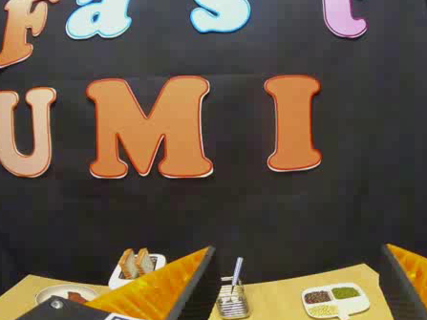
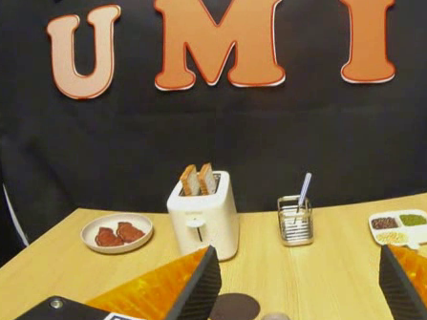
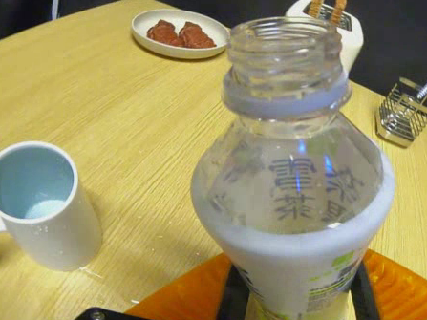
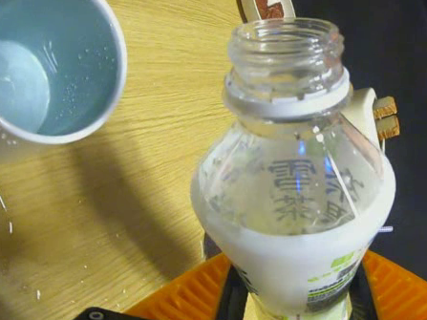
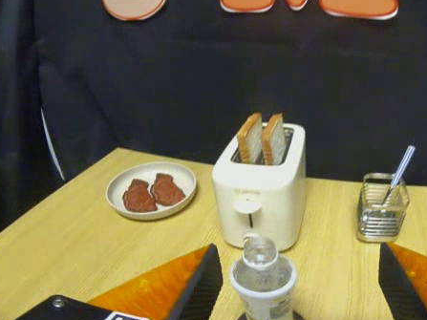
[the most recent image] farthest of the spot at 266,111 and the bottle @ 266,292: The spot at 266,111
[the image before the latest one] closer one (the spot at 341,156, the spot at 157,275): The spot at 341,156
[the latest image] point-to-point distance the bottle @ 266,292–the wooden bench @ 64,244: 42.5 cm
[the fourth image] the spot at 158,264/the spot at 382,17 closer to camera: The spot at 158,264
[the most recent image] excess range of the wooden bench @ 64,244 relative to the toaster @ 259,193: 11.5 cm
